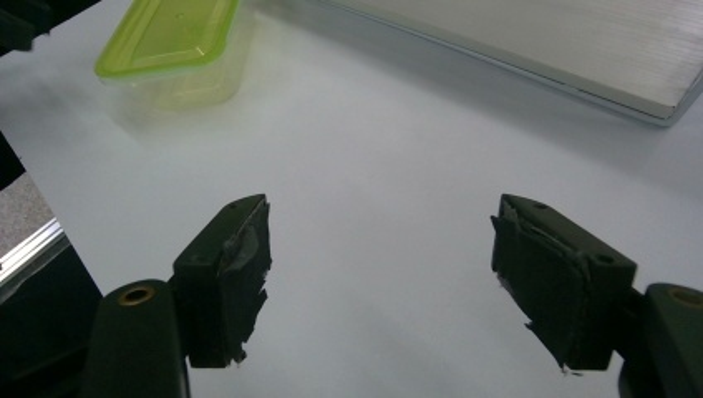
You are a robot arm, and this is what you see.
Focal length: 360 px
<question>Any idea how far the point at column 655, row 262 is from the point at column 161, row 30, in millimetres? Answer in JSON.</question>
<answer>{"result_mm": 379}</answer>
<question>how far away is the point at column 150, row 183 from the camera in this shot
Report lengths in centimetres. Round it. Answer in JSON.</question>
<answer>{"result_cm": 27}</answer>
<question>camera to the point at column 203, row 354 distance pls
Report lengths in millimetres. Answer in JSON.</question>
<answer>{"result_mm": 72}</answer>
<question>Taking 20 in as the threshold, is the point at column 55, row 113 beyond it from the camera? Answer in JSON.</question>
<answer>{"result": false}</answer>
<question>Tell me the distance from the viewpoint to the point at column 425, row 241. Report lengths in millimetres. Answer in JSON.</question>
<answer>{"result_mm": 208}</answer>
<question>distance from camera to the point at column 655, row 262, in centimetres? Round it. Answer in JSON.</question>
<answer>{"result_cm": 18}</answer>
